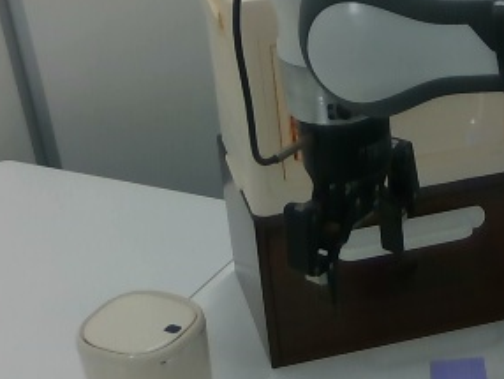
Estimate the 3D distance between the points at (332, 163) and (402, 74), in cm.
19.1
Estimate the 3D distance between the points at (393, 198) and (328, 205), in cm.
7.9
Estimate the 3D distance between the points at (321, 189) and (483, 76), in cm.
24.3
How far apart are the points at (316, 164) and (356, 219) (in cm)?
7.0
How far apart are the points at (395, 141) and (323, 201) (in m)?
0.10
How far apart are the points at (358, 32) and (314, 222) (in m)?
0.23
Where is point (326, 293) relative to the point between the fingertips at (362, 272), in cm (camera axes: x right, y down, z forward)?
-3.2, 1.9, -4.2
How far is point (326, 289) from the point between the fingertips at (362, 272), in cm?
5.6
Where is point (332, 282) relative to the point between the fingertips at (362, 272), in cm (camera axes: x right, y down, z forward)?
-2.8, 1.0, -4.8
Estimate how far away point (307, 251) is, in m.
0.86
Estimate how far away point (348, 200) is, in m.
0.88
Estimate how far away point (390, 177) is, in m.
0.95
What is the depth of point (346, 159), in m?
0.84
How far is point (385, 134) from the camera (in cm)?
84.9
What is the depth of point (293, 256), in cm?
88.1
